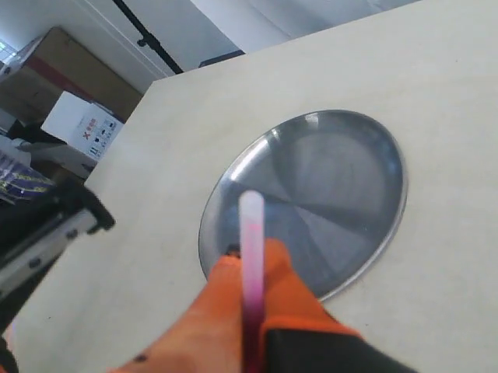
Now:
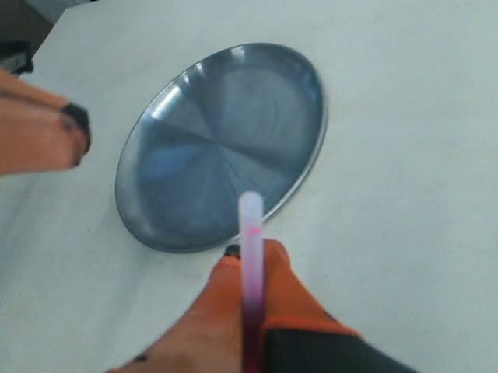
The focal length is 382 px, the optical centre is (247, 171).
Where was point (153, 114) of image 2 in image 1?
[232, 176]
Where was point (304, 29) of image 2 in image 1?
[377, 96]
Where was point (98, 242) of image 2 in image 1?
[181, 298]
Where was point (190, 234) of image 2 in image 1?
hidden
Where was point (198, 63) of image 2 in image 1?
[274, 128]
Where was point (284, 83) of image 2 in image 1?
[359, 147]
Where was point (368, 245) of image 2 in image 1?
[461, 317]
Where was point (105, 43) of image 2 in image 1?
[188, 111]
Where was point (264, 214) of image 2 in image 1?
[345, 278]
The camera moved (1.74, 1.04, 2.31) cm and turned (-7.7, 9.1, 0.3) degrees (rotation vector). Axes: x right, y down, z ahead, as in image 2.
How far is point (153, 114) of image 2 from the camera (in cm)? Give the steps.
Match in image 1: (232, 176)
Lens distortion: small
Corrected for the turn = (232, 176) rotated by (7.7, -9.1, -0.3) degrees = (170, 124)
Shift in x = 170 - 153 = 17 px
Pixels from centre = 170 - 247 = -77 px
Depth = (focal length * move right - pixels from centre * move ahead) / shift = (382 * 1.74 - (-77) * 2.31) / 17 = (664.68 - (-177.87)) / 17 = 842.55 / 17 = 49.6 cm
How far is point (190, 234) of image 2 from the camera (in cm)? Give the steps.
Match in image 1: hidden, so can't triangulate
Depth by eye ~ 38.1 cm
